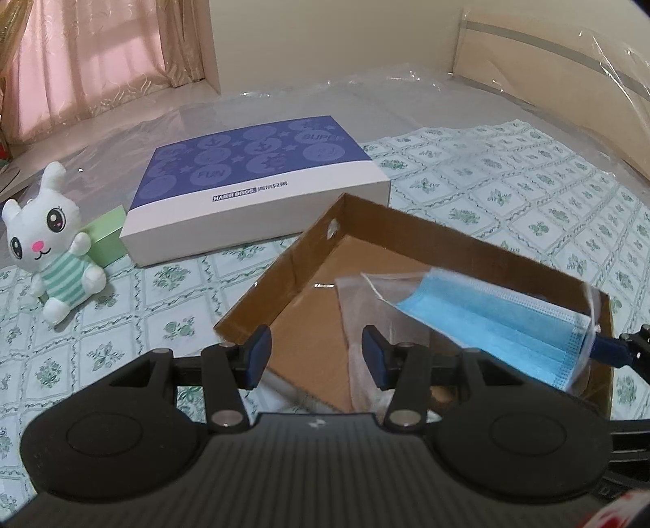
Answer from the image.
Relative to the camera, pixel (244, 330) sits at a depth of 25.7 centimetres.
The depth of pixel (234, 228) is 36.1 centimetres.
In the depth comparison of pixel (356, 211) and pixel (410, 460), the closer one is pixel (410, 460).
